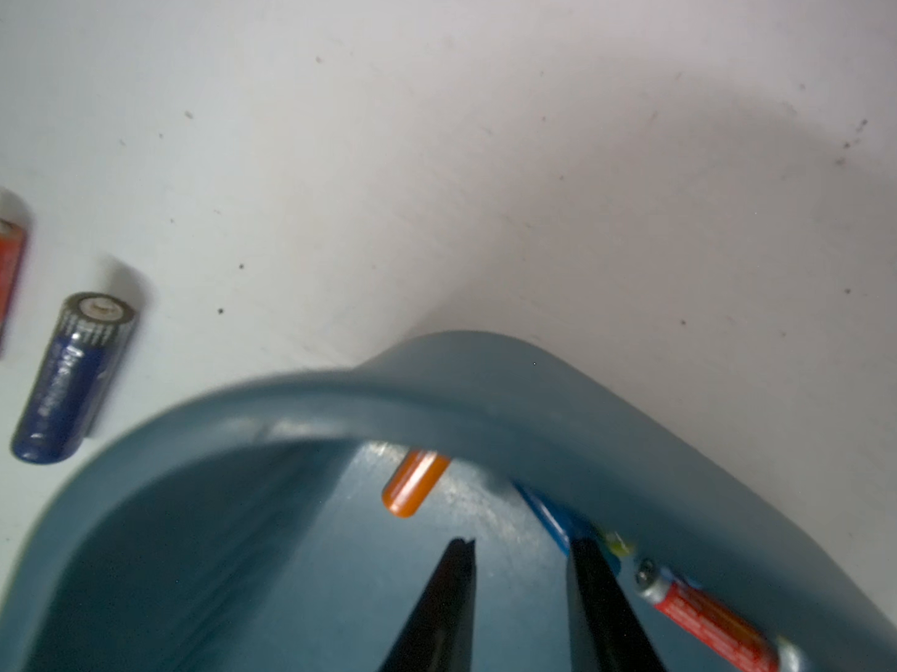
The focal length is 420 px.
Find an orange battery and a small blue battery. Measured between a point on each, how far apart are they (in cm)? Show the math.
Orange battery: pixel (421, 468), depth ~ 10.7 cm
Small blue battery: pixel (93, 329), depth ~ 10.3 cm
Gap across the image ~ 8.8 cm
Depth gap = 10.7 - 10.3 = 0.4 cm
Distance = sqrt(gap across the image**2 + depth gap**2) = sqrt(8.8**2 + 0.4**2) = 8.8 cm
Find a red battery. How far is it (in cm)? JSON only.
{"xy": [689, 607], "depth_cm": 10.3}
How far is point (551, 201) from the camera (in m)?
0.094
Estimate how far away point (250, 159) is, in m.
0.096
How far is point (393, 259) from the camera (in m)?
0.099
